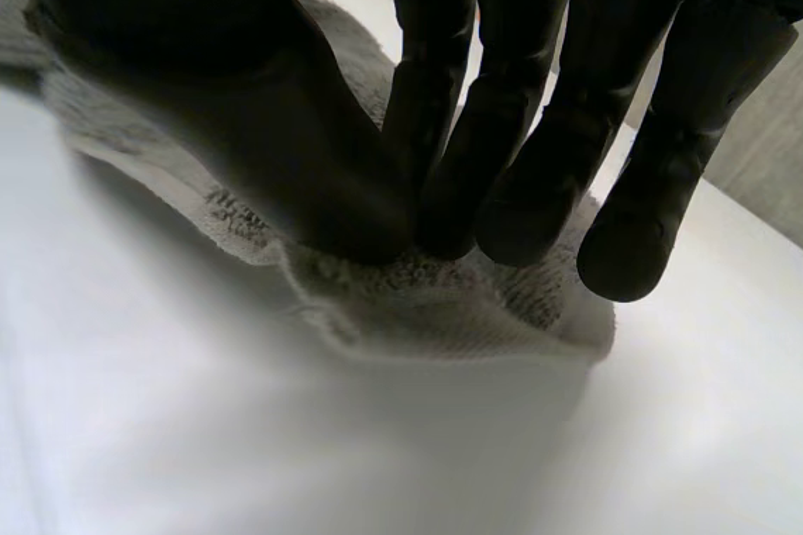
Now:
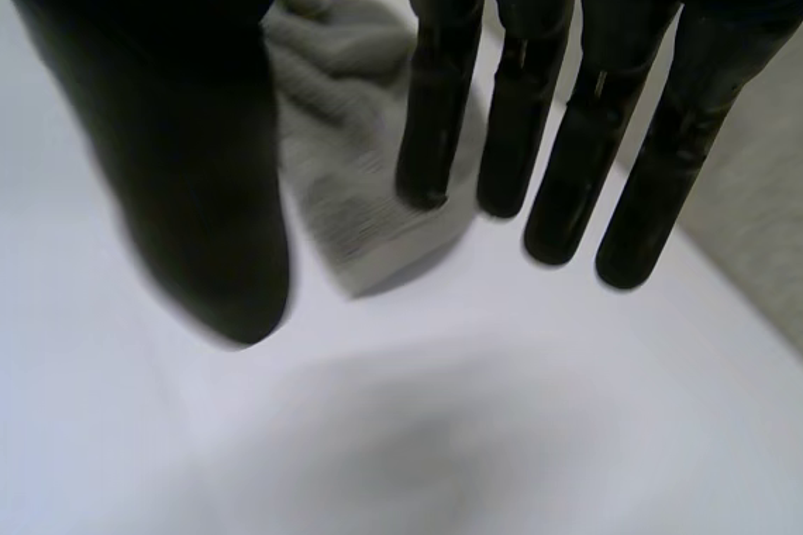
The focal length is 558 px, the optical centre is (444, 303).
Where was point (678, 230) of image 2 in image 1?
[776, 230]
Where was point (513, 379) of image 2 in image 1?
[679, 459]
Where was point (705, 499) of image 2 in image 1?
out of view
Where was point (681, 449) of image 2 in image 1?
out of view
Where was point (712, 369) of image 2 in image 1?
out of view
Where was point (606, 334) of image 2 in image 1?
[766, 369]
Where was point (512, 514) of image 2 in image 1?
out of view
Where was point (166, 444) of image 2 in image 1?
out of view
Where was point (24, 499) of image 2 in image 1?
out of view
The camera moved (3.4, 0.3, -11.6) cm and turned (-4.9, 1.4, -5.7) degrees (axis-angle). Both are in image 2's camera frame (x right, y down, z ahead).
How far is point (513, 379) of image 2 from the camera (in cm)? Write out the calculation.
In image 1: (679, 459)
Lens distortion: small
Corrected for the turn = (679, 459) rotated by (4.9, -1.4, 5.7) degrees = (645, 429)
Disparity in x = 645 - 513 = 132 px
Pixels from centre = 645 - 444 = 201 px
Depth = (focal length * move right - pixels from centre * move ahead) / disparity = (558 * 3.4 - 201 * (-11.6)) / 132 = (1897.2 - (-2331.6)) / 132 = 4228.8 / 132 = 32.0 cm
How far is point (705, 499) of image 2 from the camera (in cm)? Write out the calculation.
In image 1: out of view, so can't triangulate
Depth ~ 32.2 cm
